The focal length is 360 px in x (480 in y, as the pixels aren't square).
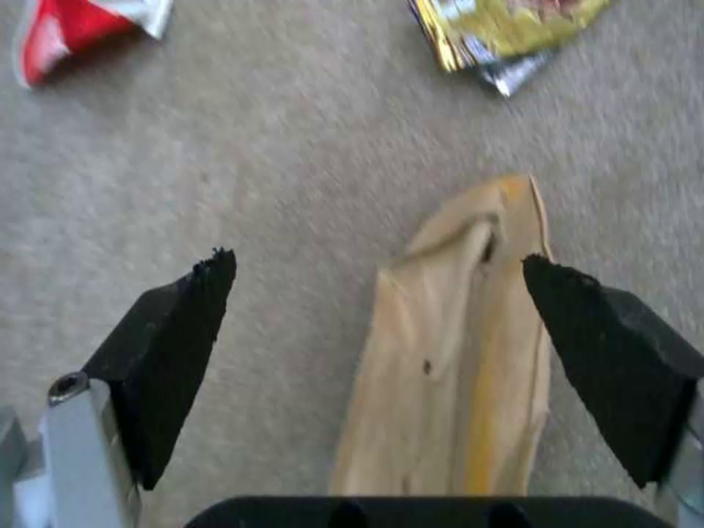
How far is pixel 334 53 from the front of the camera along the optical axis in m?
0.235

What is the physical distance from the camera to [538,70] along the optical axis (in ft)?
0.733

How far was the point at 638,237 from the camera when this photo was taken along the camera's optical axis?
0.671 ft

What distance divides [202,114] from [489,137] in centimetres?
18.5

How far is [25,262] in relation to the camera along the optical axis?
22.9 centimetres

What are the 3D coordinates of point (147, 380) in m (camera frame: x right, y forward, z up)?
(-0.044, 0.077, -0.019)

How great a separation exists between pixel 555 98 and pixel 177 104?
9.57 inches

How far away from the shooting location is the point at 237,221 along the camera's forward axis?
22.4 cm

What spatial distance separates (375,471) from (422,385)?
0.044 m

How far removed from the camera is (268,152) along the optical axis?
22.9cm

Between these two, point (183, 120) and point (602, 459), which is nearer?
point (602, 459)

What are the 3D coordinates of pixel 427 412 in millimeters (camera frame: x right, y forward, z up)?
(42, 199, -62)

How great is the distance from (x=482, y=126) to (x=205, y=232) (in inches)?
7.08

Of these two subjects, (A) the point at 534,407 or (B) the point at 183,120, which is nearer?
(A) the point at 534,407

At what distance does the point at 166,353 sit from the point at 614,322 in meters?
0.107

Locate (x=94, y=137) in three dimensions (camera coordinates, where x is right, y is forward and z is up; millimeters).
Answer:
(-172, 238, 64)

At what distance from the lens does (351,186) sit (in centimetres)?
22.2

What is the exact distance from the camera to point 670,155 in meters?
0.209

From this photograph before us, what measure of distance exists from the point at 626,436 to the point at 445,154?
0.161 m

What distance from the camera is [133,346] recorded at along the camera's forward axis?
0.078 m
